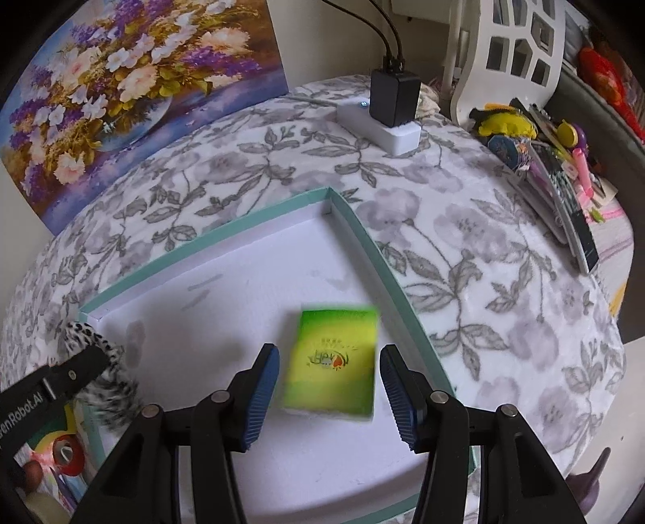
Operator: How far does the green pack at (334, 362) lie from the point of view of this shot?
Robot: 13.0 centimeters, roughly.
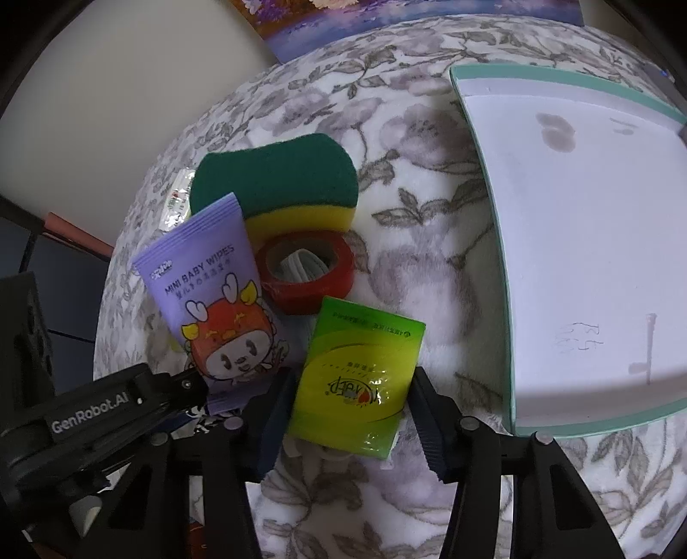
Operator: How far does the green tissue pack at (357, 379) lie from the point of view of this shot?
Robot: 10.3 centimeters, roughly.
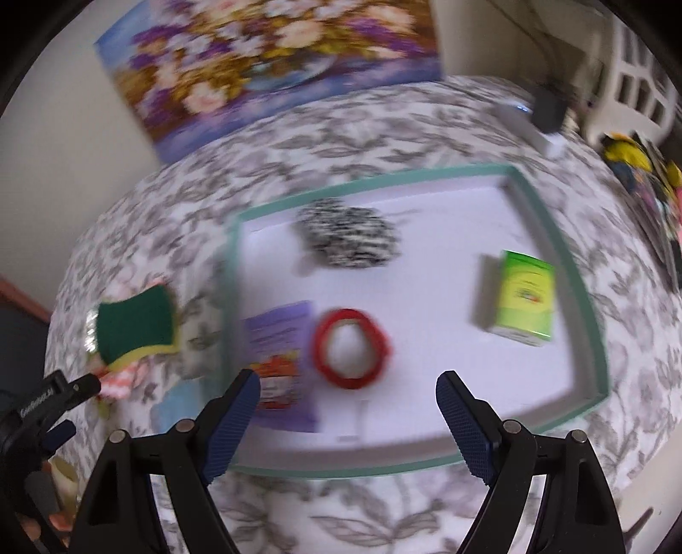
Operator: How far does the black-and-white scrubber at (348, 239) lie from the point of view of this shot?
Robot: 17.2 centimeters, roughly.
